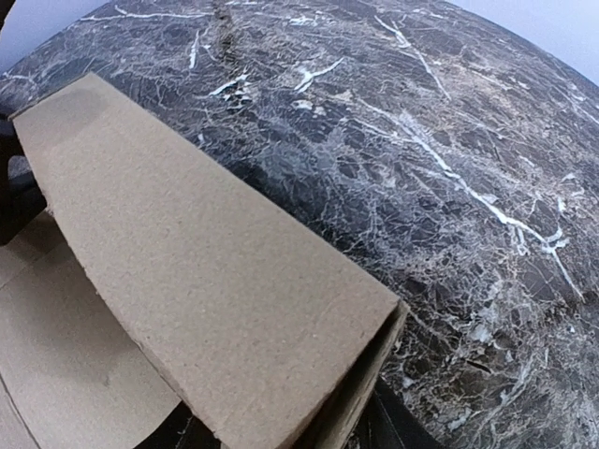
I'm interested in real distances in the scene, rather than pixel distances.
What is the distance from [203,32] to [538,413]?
1.470 feet

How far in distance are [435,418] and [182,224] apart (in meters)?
0.15

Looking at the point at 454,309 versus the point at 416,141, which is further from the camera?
the point at 416,141

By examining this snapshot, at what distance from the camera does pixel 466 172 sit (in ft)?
0.67

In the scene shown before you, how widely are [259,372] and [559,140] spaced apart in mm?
332

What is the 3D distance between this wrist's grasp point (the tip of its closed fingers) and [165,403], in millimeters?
81

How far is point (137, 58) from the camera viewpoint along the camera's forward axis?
0.29 metres

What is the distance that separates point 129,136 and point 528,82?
0.39m

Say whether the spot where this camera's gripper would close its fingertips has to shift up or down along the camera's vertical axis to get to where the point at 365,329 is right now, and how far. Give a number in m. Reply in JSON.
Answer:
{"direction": "up", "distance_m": 0.029}

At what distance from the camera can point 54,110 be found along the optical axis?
0.360 feet

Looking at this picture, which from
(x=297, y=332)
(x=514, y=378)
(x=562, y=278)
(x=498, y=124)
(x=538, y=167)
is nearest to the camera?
(x=297, y=332)

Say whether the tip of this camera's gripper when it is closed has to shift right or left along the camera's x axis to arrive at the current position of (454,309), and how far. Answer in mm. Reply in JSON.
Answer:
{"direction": "right", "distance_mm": 91}

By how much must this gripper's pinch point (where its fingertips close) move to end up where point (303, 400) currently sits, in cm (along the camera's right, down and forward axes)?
(0.2, -1.7, -3.6)

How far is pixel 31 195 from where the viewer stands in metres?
0.13

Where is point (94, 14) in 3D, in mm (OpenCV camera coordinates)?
(-336, -361, 394)

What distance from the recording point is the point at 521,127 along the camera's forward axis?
0.759 ft

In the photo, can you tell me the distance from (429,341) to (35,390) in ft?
0.73

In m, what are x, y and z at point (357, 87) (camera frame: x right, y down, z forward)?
(0.056, -0.117, 0.250)

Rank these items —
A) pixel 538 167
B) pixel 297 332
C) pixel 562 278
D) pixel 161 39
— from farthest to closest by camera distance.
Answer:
pixel 161 39 > pixel 538 167 > pixel 562 278 > pixel 297 332

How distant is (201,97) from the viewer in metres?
0.25

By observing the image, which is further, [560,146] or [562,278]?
[560,146]

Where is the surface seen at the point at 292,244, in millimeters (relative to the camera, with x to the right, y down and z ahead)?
(0, 5, 78)

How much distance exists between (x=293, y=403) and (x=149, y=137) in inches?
3.62

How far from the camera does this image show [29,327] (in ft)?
0.47

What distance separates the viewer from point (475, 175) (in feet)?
0.67

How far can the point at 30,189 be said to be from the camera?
0.444ft

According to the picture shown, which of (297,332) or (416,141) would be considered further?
(416,141)
